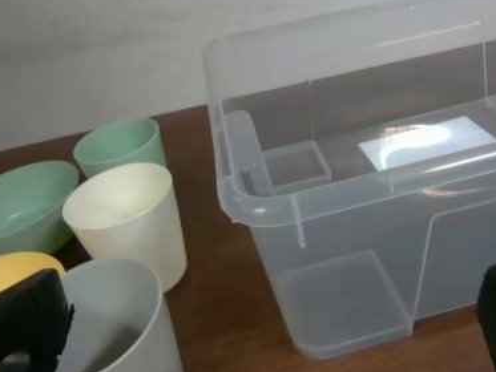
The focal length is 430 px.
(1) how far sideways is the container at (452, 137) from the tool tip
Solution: 18 centimeters to the right.
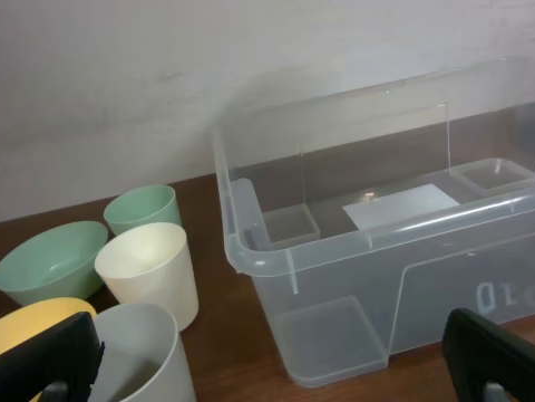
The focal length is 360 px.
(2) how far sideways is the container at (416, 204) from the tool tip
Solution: 17 centimeters to the right.
